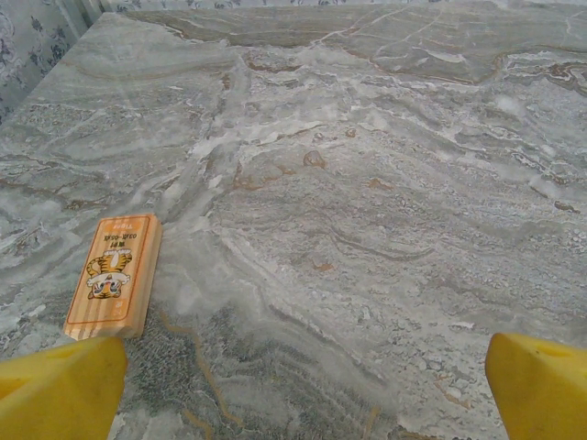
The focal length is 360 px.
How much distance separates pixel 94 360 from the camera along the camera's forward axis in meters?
0.08

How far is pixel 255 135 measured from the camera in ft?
0.79

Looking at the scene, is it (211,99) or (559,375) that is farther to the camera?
(211,99)

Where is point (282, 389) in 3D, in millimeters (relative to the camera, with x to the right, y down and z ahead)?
(-6, 67, 143)

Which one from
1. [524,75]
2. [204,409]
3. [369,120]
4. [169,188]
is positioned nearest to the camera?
[204,409]

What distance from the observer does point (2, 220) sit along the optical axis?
0.21 m

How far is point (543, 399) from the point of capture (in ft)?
0.24

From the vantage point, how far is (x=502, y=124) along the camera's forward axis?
0.759 feet

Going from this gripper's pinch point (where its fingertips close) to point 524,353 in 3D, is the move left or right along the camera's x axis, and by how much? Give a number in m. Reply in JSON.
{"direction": "right", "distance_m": 0.048}

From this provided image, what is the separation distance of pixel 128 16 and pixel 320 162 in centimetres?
30.0

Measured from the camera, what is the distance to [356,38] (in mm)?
311

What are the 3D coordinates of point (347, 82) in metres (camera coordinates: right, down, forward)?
(0.037, -0.105, 0.271)

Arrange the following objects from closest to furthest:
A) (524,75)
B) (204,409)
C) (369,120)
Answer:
(204,409) < (369,120) < (524,75)

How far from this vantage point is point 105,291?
0.16 m

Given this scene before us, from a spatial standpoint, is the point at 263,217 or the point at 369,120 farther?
the point at 369,120

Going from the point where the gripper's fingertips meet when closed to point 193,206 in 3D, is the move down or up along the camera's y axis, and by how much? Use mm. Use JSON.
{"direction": "up", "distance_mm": 43}

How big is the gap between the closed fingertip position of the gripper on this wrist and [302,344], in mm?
63

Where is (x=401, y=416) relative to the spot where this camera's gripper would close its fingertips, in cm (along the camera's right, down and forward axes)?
(3.8, 3.9, 4.2)

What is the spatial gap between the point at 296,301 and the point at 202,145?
0.422 ft

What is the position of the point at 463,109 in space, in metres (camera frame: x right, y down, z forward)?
(0.113, -0.076, 0.243)

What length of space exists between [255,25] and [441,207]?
260 millimetres

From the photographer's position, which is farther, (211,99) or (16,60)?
(16,60)

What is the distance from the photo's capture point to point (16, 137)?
255 millimetres

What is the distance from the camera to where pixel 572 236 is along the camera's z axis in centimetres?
17.7

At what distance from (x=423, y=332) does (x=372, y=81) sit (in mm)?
192

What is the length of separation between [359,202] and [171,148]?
0.13 meters

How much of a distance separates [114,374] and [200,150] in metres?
0.17
